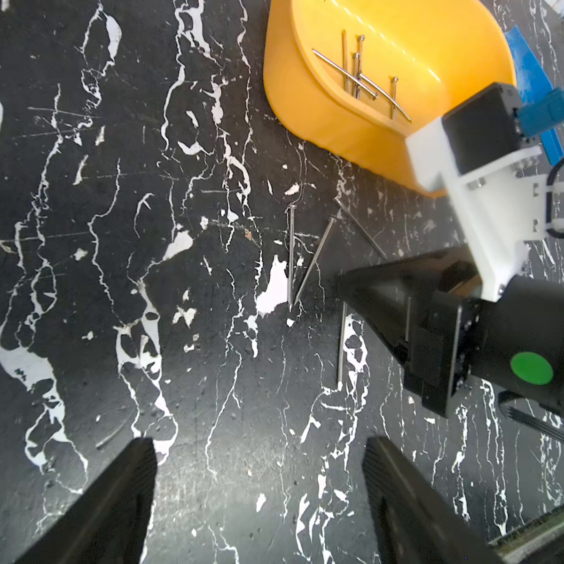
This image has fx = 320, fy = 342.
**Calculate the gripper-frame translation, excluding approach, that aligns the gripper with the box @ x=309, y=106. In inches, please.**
right 1.3 and up 3.4

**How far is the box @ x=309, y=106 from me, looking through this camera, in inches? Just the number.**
8.3

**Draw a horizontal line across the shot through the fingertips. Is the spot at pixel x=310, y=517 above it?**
no

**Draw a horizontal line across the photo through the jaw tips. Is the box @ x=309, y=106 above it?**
yes

